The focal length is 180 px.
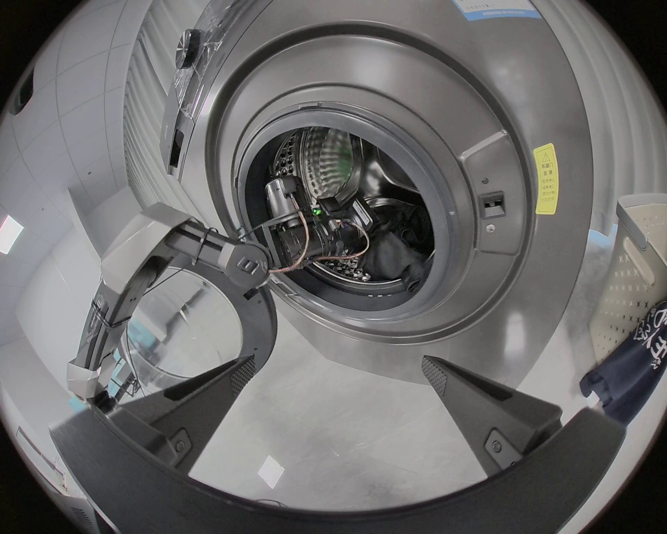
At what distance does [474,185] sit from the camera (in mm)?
116

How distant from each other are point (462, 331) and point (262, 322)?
380 mm

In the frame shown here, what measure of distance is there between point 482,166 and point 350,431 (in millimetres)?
613

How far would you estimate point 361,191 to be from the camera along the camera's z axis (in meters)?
0.47

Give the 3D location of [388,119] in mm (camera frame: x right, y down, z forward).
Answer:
(42, -116, 114)

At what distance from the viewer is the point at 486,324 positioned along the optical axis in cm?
18.5

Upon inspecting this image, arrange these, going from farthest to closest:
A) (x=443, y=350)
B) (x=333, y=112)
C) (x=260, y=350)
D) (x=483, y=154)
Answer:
(x=260, y=350)
(x=443, y=350)
(x=333, y=112)
(x=483, y=154)

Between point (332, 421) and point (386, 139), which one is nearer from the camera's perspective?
point (386, 139)

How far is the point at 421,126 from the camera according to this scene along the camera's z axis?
0.354 ft

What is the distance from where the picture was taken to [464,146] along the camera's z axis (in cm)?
10.1

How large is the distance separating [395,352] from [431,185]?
321mm

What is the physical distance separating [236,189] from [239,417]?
860 millimetres

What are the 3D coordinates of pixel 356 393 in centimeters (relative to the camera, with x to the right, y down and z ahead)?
(6.7, 39.1, 48.4)

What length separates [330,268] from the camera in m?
0.41

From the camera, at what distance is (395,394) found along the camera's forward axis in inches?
16.78

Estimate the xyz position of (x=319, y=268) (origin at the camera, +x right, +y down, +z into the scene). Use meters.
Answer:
(-0.034, 0.005, 0.402)

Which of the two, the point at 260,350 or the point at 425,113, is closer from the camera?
the point at 425,113

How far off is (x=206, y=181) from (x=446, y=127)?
1.151 ft

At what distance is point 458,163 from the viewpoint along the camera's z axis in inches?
4.44

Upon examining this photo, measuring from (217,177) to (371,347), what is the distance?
0.45 m

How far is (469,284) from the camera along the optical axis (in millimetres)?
173

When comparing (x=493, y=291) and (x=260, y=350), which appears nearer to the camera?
(x=493, y=291)

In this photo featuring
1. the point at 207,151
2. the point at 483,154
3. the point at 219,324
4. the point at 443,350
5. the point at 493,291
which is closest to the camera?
the point at 483,154
